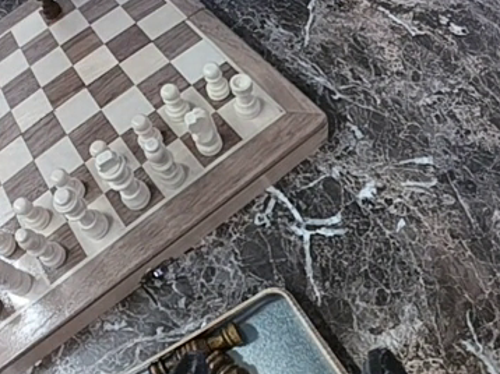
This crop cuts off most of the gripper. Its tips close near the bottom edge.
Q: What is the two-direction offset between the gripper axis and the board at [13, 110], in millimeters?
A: Left 212 millimeters, down 43 millimeters.
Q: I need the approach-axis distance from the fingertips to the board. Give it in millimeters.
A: 243 millimeters.
